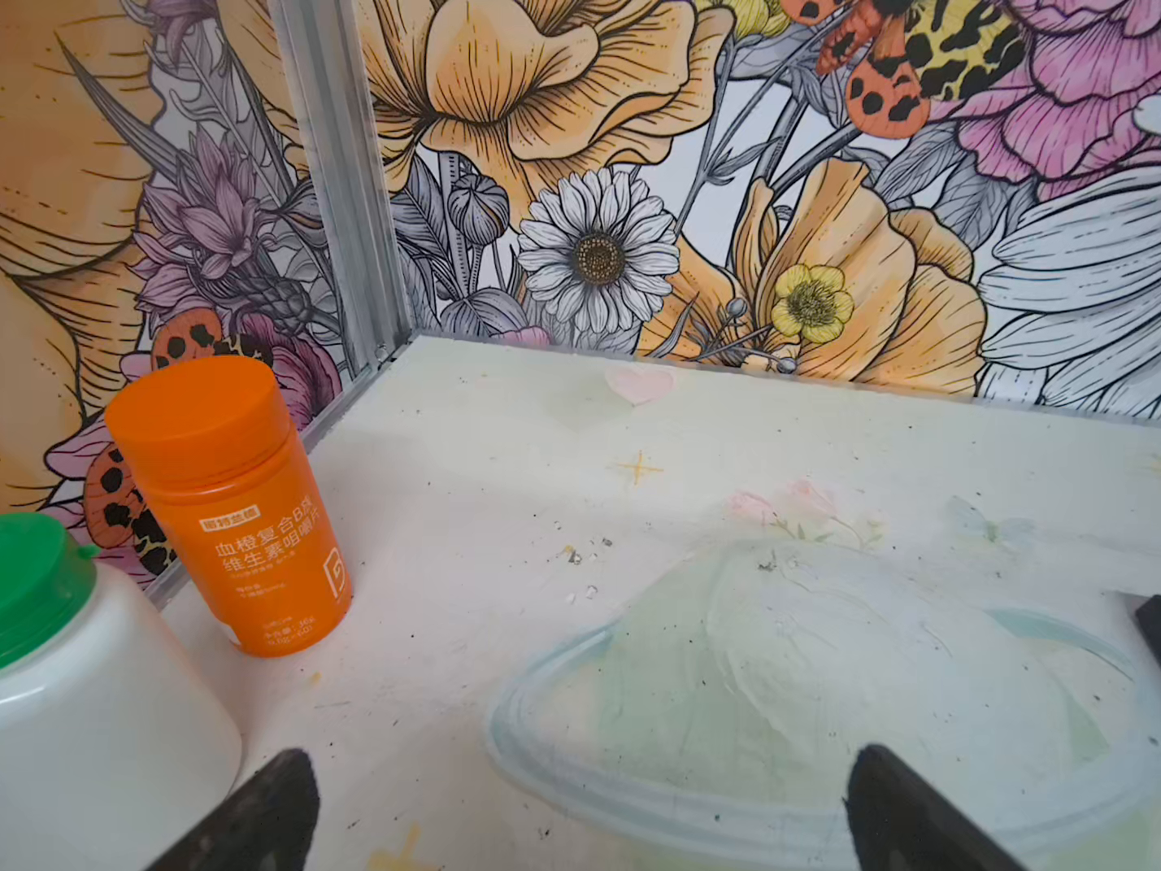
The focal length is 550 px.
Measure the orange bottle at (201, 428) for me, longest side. Approximately 11.6 cm
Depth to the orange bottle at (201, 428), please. Approximately 17.2 cm
